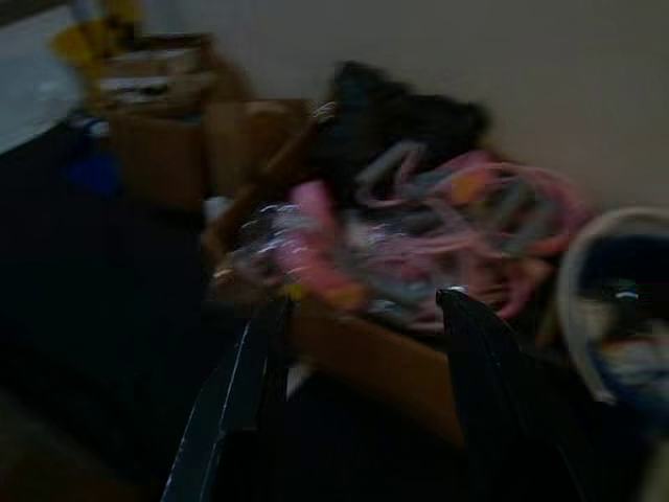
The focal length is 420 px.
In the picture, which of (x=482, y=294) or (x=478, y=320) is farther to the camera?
(x=482, y=294)

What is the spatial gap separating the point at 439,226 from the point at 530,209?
0.12 metres

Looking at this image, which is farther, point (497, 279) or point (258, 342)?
point (497, 279)

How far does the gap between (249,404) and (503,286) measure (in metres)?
0.56

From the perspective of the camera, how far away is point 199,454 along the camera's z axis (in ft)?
0.21

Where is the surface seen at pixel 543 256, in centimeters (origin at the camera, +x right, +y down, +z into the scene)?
(28.7, 1.6, 58.0)

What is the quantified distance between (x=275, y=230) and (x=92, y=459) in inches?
23.38

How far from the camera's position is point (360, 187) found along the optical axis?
26.33 inches

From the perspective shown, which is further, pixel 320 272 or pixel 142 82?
pixel 142 82

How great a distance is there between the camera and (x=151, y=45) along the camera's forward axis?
0.98m

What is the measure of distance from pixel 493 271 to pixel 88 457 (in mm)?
795

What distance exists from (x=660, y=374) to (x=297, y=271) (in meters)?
0.49

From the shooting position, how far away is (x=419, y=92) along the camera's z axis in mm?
753

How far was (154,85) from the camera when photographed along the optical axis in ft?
2.94

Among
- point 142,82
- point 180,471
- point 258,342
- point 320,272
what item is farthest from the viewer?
point 142,82

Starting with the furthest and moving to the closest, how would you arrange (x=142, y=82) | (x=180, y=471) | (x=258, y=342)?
(x=142, y=82), (x=258, y=342), (x=180, y=471)

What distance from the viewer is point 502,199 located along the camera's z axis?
597mm

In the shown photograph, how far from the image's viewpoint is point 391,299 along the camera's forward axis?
56.0 cm

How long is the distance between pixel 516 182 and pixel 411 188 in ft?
0.49

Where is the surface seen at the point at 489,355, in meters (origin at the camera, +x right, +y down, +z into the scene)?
(0.030, 0.021, 0.082)

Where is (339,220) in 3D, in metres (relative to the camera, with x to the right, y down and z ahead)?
(0.008, -0.039, 0.661)

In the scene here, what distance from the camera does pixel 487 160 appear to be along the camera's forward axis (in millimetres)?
609

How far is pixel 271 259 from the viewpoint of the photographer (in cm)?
56.8
